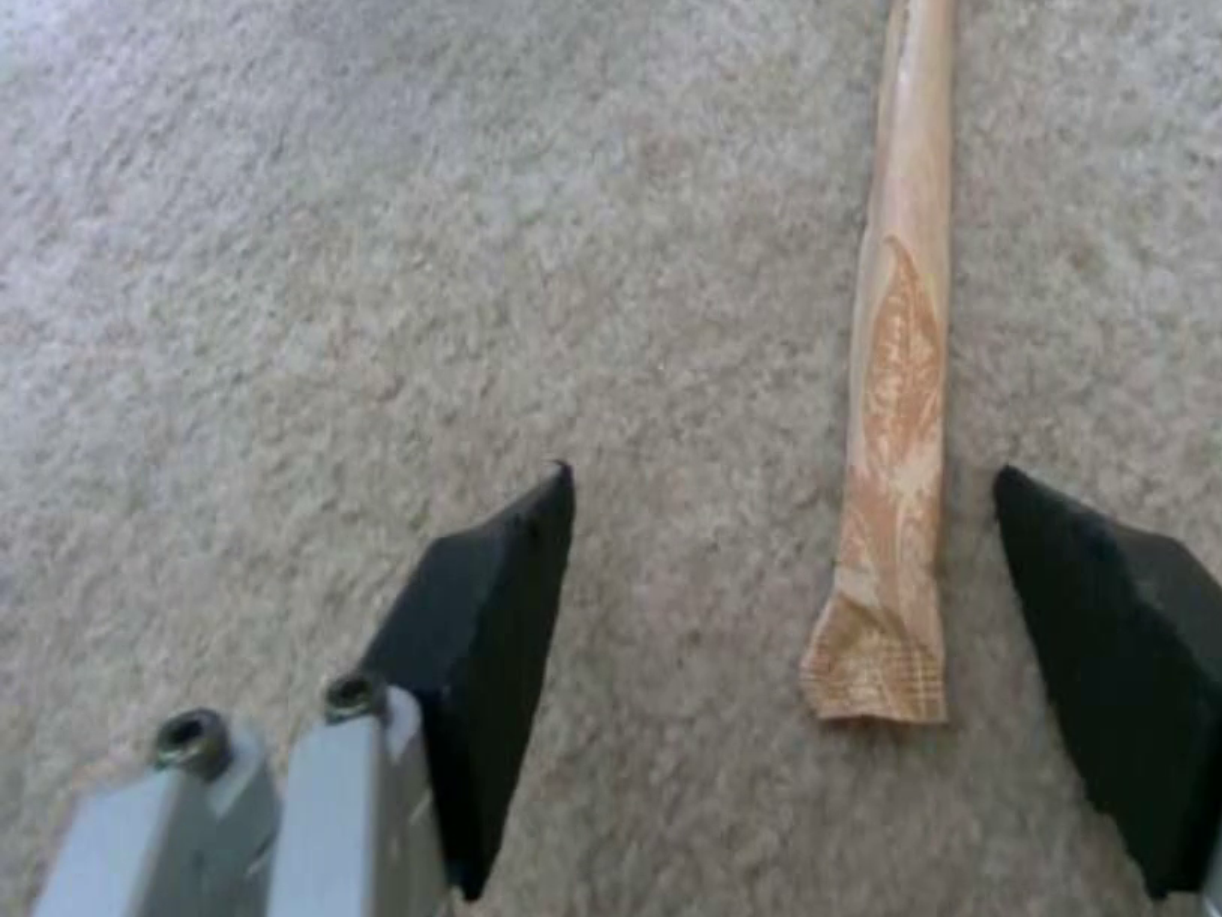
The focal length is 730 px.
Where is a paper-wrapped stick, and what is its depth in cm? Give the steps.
Pixel: (902, 378)
Edge pixels: (873, 717), (882, 66)
Size in pixels = √((882 − 873)² + (717 − 66)²) = 651 px
Real size ≈ 11.8 cm
Distance from the camera = focal length × real size / size in pixels = 730 × 11.8 / 651 = 13.2 cm
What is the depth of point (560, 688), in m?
0.130
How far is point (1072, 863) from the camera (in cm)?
10.2
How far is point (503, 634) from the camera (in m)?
0.107
